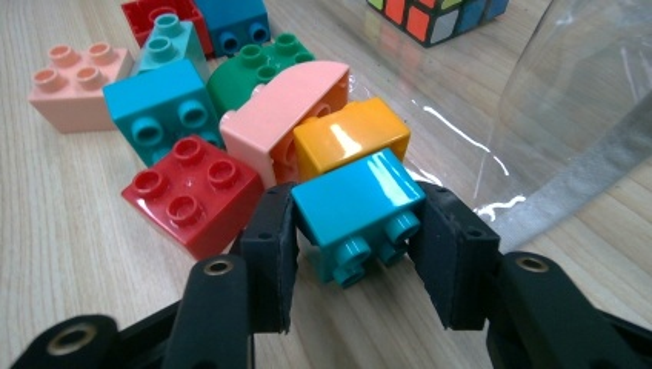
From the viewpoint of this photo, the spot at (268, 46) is 15 cm away.
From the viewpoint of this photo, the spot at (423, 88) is 16 cm away.
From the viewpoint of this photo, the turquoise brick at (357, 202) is 8 cm away.
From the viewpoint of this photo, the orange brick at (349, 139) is 10 cm away.
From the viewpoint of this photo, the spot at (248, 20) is 17 cm away.
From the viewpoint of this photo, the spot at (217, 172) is 11 cm away.
